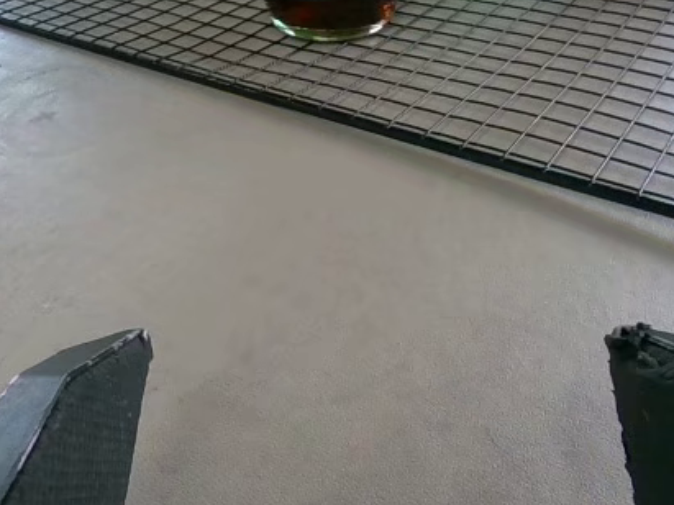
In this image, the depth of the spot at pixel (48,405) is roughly 0.07 metres.
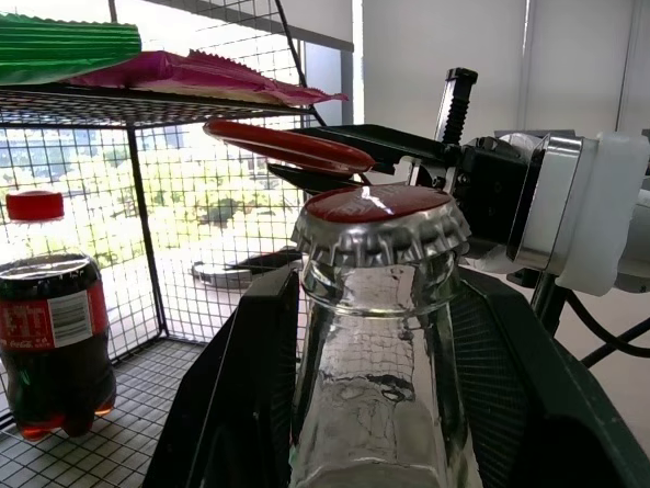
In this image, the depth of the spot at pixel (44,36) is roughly 0.12 metres.
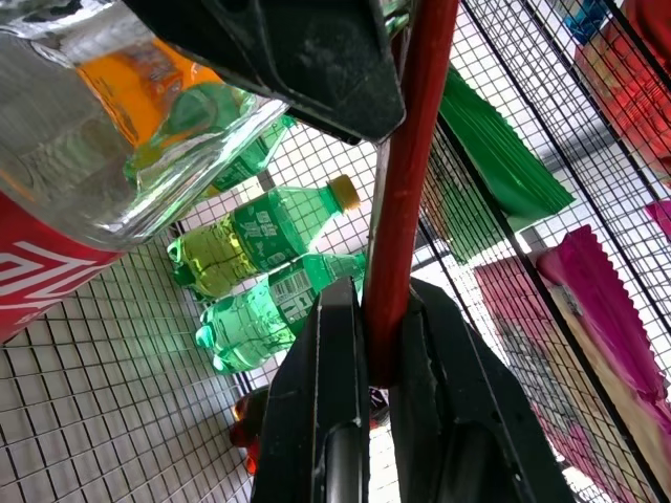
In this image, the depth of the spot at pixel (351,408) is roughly 0.06 metres.
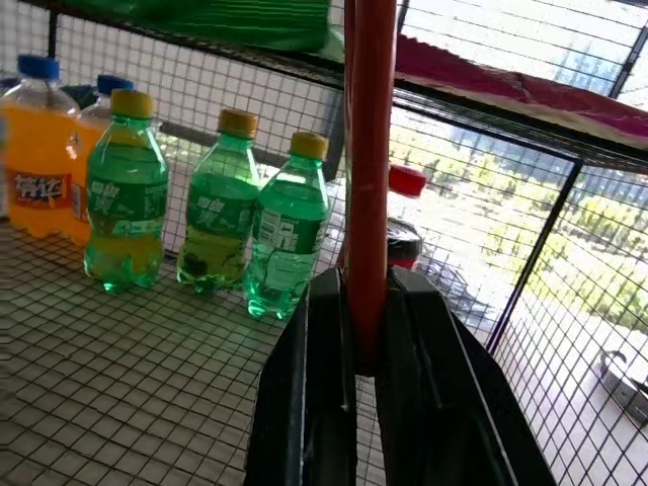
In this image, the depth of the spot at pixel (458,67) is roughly 0.13 metres.
